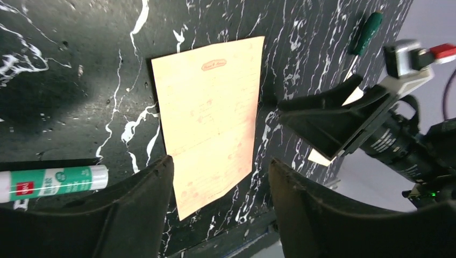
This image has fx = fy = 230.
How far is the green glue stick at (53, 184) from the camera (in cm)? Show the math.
Physical size ≈ 1.9 cm
Edge pixels: (52, 168), (54, 195)
Apparent size = √((54 - 52)² + (195 - 168)²) = 27 px
Depth = focal length · physical size / apparent size = 230 · 1.9 / 27 = 16.2 cm
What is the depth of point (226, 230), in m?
0.403
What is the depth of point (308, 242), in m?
0.079
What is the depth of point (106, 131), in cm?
19.3
